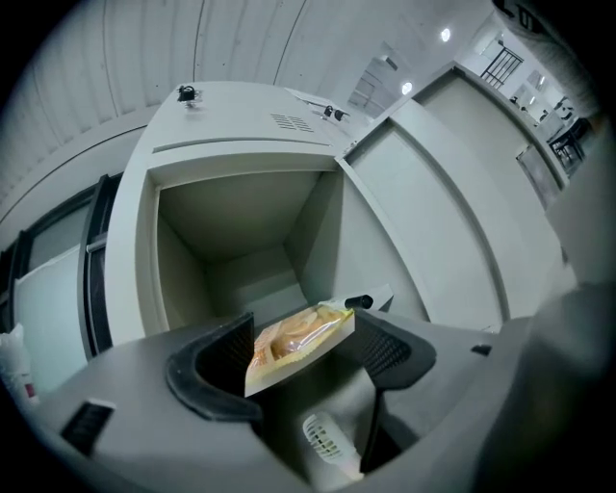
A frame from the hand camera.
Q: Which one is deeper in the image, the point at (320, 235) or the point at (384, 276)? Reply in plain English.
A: Given the point at (384, 276) and the point at (320, 235), the farther one from the lens is the point at (320, 235).
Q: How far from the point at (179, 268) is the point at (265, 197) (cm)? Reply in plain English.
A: Measured in 3D, the distance from the point at (265, 197) to the point at (179, 268) is 19.6 cm.
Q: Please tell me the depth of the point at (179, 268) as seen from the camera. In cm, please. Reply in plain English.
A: The z-distance from the camera to the point at (179, 268) is 19.6 cm.
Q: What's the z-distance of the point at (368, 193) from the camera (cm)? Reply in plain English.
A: Measured from the camera, the point at (368, 193) is 18.0 cm away.
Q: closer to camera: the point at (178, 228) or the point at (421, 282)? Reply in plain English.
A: Of the point at (178, 228) and the point at (421, 282), nearest the camera position is the point at (421, 282).
